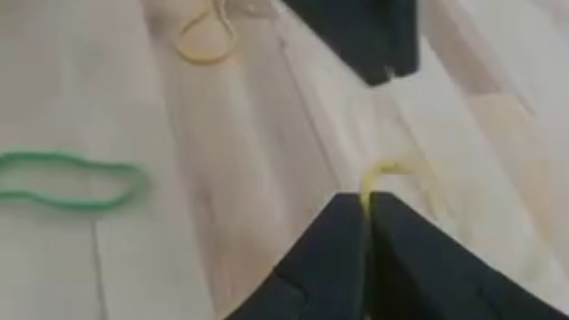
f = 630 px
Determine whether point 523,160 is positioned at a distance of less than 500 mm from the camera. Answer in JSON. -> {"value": true}
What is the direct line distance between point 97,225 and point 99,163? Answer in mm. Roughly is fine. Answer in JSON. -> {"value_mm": 35}
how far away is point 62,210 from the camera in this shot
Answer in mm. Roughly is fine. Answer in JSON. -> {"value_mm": 296}
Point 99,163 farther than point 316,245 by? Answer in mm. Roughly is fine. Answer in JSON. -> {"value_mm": 230}
